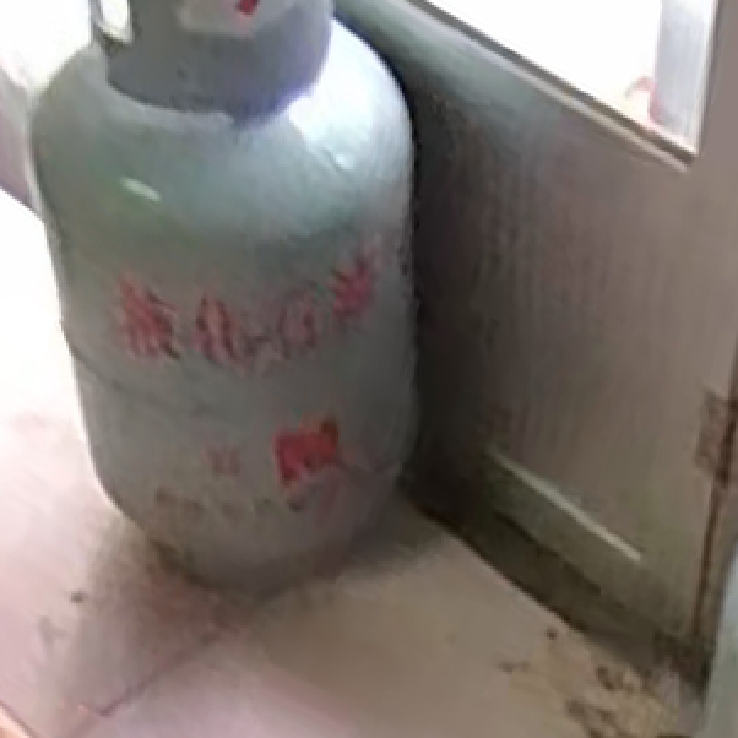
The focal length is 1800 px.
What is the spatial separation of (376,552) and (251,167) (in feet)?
1.364

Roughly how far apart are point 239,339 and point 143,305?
0.320 feet

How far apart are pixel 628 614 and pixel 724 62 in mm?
644

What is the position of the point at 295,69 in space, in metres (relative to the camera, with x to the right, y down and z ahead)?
(-0.060, -0.247, 1.537)

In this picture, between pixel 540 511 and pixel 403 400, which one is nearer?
pixel 403 400

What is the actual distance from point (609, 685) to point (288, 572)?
0.336m

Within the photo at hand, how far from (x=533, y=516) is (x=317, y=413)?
0.341 metres

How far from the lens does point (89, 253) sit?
1.651 metres

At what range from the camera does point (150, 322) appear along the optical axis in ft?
5.277

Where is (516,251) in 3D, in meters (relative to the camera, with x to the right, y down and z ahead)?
(0.142, -0.113, 1.748)

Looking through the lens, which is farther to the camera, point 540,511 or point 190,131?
point 540,511

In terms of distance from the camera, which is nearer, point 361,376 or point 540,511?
point 361,376

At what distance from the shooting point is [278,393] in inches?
65.04

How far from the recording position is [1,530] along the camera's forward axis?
1962mm

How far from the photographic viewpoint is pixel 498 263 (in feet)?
5.815

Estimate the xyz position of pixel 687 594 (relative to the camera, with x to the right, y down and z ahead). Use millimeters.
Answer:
(311, 220, 1731)

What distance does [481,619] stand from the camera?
5.565 feet

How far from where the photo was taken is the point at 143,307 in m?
1.609

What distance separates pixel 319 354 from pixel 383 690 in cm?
34.9

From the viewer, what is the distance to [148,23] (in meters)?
1.586

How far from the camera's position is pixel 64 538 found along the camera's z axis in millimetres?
1923
